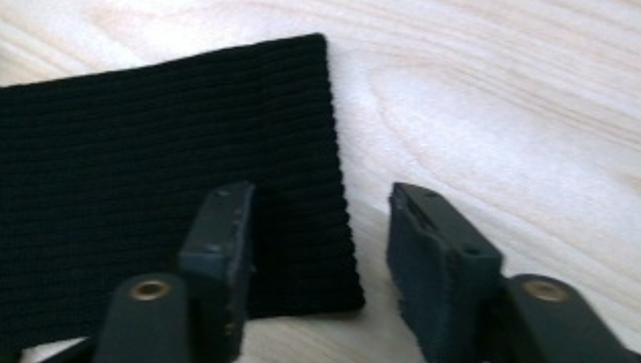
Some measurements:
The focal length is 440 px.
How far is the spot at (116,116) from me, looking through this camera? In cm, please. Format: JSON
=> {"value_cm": 10.8}
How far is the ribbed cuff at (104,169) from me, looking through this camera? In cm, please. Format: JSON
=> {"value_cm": 10.2}
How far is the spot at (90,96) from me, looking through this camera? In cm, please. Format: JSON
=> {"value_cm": 12.5}
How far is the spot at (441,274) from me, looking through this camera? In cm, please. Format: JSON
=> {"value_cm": 7.4}
